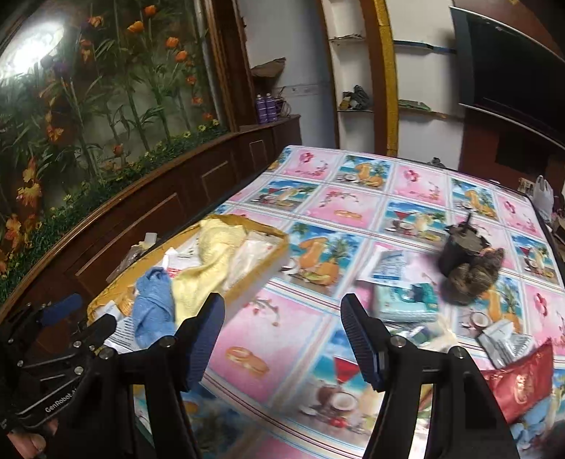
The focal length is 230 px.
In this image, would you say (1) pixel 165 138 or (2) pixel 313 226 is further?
(1) pixel 165 138

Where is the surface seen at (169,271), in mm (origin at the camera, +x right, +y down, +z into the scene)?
(-174, 63, 311)

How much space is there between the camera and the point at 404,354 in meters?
0.061

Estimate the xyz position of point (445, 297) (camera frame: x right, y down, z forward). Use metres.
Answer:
(0.212, 0.086, 0.225)

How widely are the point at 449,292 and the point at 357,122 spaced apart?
147.7 cm

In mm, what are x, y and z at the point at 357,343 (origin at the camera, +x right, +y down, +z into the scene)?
(31, 47, 82)

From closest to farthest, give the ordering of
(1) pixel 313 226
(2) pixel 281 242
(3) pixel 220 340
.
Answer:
(3) pixel 220 340 → (2) pixel 281 242 → (1) pixel 313 226

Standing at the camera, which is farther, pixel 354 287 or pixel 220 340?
pixel 354 287

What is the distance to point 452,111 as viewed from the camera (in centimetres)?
101.9

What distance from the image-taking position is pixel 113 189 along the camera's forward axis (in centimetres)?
81.3

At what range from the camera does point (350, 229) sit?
36.6 centimetres

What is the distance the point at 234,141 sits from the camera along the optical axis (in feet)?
4.504

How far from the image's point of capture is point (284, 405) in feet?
0.542

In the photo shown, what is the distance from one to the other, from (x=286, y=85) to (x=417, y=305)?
185.4cm

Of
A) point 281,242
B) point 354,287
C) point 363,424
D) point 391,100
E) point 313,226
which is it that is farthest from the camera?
point 391,100

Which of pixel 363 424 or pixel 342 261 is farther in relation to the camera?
pixel 342 261

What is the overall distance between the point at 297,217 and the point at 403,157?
1378 millimetres

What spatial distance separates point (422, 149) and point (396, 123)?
26.5 centimetres

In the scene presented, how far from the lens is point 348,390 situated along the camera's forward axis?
168 millimetres

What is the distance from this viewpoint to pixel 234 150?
139.1 cm

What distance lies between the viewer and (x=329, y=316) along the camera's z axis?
24.4cm

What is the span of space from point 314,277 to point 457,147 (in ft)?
5.162

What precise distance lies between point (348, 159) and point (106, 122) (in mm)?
1053
